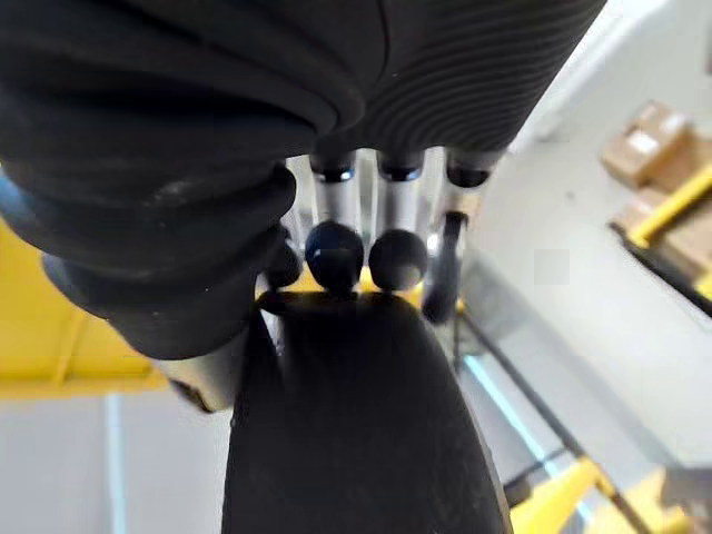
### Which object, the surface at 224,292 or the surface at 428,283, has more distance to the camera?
the surface at 428,283

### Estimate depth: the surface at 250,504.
6.6 centimetres

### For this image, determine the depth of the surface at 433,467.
7.2 centimetres

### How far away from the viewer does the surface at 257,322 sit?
9.0 centimetres

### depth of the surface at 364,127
8.9 centimetres

